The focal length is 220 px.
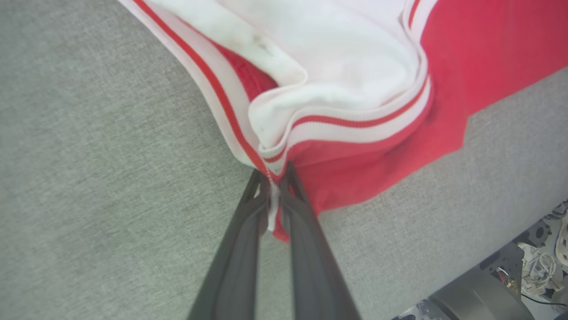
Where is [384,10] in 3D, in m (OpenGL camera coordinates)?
(0.052, 0.074, -0.112)

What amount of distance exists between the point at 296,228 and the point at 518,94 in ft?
0.599

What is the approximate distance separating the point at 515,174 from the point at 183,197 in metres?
0.229

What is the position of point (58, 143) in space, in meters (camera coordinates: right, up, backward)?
(-0.108, 0.004, -0.098)

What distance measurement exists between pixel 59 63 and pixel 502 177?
0.907 ft

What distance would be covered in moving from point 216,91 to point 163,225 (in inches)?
2.91

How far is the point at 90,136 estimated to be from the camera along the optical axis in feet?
0.328

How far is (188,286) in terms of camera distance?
0.390 ft

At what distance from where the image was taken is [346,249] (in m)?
0.136

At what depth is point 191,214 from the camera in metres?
0.112

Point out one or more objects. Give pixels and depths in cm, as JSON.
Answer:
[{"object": "garment", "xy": [466, 54], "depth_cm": 12.4}]

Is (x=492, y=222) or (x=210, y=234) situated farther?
(x=492, y=222)

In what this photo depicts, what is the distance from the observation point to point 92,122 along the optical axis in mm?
99

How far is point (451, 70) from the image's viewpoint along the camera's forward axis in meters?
0.123

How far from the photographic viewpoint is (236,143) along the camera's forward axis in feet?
0.353

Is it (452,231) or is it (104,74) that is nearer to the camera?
(104,74)

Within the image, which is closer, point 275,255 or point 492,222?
point 275,255

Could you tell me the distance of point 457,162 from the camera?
0.139 meters
